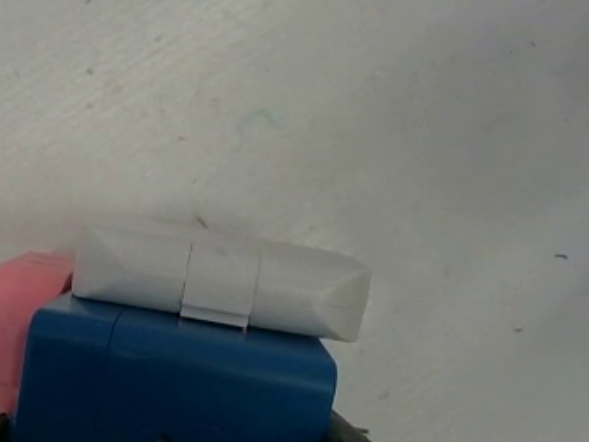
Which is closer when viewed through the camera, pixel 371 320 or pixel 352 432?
pixel 352 432

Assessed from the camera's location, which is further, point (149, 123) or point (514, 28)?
point (514, 28)

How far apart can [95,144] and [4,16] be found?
4.5 cm

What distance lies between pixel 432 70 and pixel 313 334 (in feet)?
0.449

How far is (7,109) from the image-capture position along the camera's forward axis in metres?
0.198

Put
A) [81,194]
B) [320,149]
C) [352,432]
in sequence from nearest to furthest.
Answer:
[352,432]
[81,194]
[320,149]

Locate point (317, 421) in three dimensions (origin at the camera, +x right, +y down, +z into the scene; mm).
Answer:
(4, 37, 123)

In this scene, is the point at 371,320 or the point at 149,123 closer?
the point at 149,123

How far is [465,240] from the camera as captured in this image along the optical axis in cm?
25.1

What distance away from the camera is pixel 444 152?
0.815ft

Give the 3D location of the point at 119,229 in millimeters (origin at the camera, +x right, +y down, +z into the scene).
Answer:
(-36, 2, 138)

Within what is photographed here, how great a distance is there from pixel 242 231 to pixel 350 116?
0.053 meters

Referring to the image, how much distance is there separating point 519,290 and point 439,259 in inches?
1.38

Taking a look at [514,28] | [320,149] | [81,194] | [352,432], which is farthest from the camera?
[514,28]

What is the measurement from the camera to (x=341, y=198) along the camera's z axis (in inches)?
9.23

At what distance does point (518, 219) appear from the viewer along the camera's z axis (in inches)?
10.17

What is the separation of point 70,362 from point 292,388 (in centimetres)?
4.1

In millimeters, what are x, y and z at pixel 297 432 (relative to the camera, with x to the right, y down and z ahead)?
(1, 39, 123)

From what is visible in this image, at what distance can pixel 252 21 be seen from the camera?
0.225 m

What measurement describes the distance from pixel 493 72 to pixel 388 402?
12.1 centimetres

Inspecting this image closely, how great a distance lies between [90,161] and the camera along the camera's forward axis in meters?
0.205

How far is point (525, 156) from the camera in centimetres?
26.0

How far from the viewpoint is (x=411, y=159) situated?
9.60 inches
